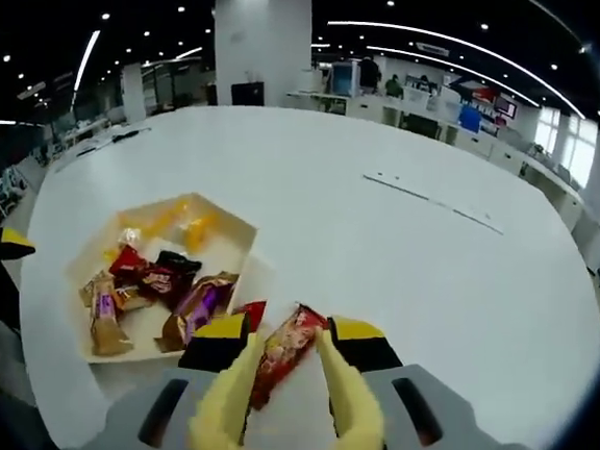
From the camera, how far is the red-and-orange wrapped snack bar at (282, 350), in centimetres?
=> 13.0cm
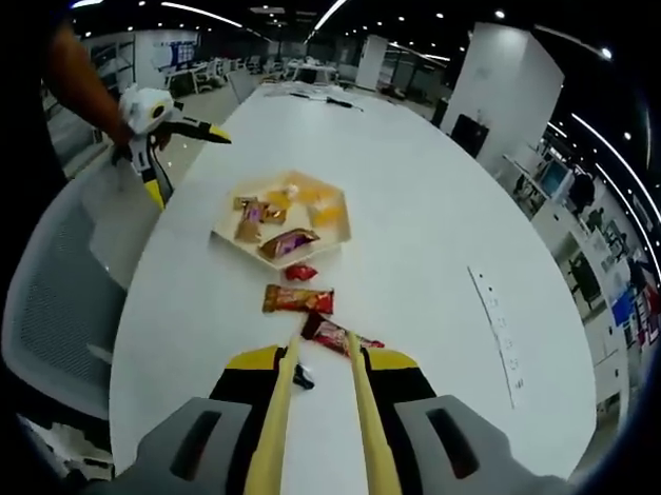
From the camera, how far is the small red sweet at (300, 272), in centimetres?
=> 27.9cm
